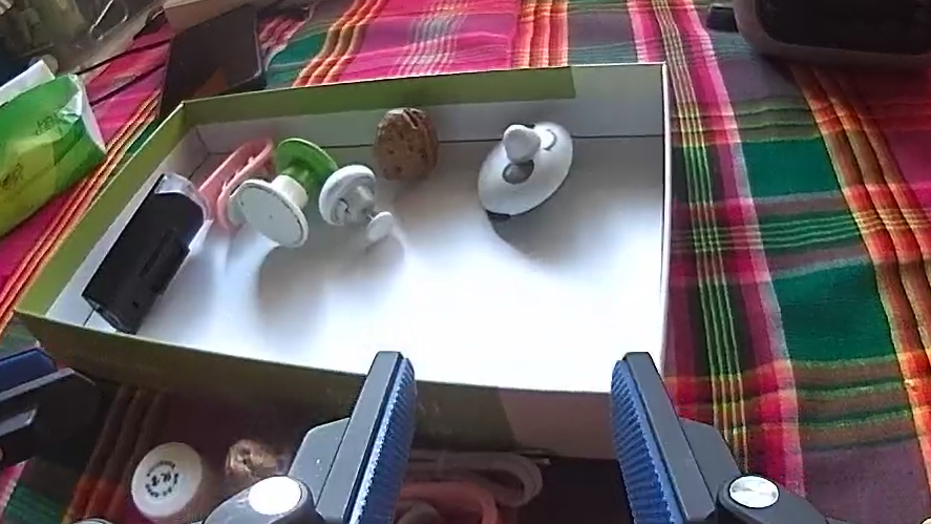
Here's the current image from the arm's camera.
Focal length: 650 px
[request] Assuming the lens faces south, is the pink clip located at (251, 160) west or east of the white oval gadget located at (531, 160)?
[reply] east
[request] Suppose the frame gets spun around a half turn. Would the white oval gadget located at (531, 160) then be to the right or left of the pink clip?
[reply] left
